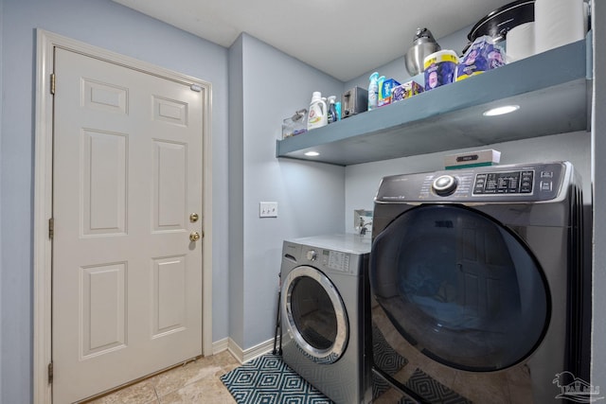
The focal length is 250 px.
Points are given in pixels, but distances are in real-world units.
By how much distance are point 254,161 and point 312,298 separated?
1.04 metres

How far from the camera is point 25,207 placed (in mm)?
1283

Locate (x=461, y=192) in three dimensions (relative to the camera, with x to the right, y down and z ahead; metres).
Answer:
(0.56, -0.03, 0.87)

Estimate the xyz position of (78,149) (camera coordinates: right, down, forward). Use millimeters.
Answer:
(-1276, -301, 1406)

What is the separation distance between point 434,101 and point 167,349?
7.10ft

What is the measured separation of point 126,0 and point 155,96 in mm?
554

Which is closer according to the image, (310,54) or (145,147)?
(145,147)

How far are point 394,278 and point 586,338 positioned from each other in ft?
1.91

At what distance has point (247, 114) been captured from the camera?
5.95ft

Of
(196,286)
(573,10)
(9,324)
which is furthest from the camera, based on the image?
(196,286)

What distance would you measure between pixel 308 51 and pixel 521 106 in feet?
5.14

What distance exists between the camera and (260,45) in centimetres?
190

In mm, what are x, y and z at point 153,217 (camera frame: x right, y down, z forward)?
(-992, 101, 1649)

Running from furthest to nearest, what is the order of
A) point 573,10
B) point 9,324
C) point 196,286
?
1. point 196,286
2. point 9,324
3. point 573,10

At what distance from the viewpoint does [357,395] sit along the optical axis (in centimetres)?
126

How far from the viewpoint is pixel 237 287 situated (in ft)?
6.10

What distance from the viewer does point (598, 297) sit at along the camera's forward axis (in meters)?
0.44

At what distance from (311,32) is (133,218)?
1.76 meters

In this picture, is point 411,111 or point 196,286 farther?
point 196,286

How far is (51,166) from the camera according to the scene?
1.33 m

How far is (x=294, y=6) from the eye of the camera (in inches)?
60.9

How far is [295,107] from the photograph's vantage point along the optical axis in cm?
210

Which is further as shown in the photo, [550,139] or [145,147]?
[145,147]
